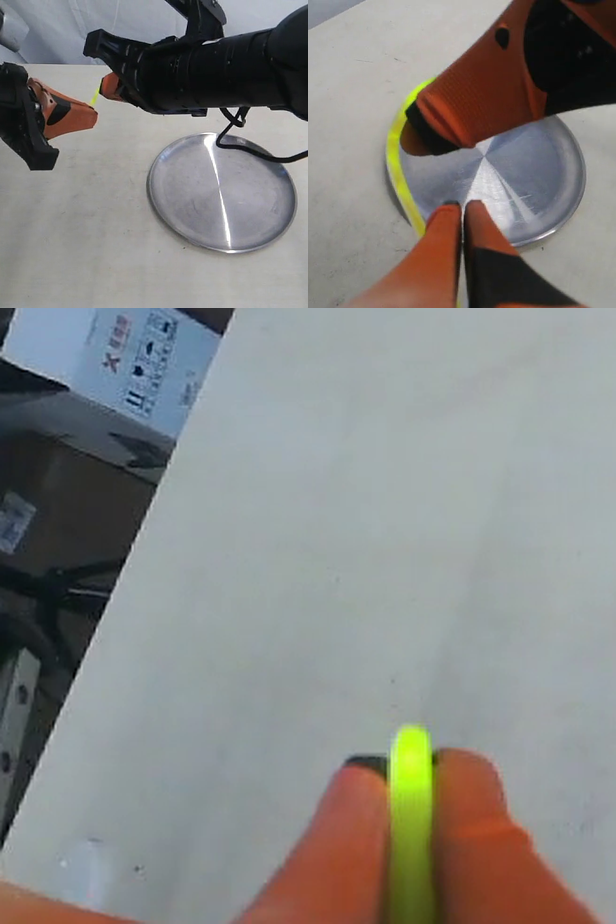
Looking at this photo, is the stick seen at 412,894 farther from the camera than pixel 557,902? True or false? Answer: true
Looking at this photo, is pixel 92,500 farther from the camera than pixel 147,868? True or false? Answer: true
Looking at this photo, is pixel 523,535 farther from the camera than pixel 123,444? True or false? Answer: false
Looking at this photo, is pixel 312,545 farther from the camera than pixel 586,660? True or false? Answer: true
